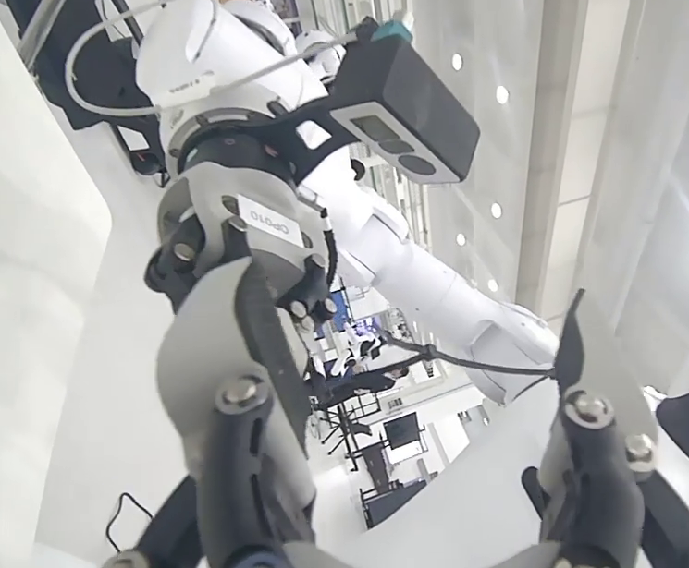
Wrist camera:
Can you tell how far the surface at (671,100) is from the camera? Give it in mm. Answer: I'd say 3165mm.
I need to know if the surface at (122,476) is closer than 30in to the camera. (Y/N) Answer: N
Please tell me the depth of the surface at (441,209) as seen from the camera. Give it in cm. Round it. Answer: 657cm or so.
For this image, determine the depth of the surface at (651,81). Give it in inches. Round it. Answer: Looks like 129in.
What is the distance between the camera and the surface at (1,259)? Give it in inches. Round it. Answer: Roughly 16in.
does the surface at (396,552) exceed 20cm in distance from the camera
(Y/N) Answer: Y
